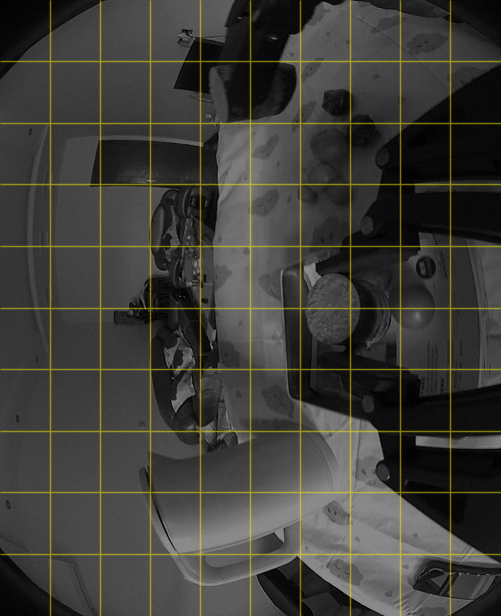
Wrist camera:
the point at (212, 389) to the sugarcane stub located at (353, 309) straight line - 148.7cm
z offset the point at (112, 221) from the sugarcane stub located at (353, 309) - 317.1cm
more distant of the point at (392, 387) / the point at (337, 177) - The point at (337, 177)
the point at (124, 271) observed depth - 375.9cm
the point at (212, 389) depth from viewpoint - 145.6cm
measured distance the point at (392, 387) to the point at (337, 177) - 23.7cm
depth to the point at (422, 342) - 16.2cm
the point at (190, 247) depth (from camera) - 201.4cm
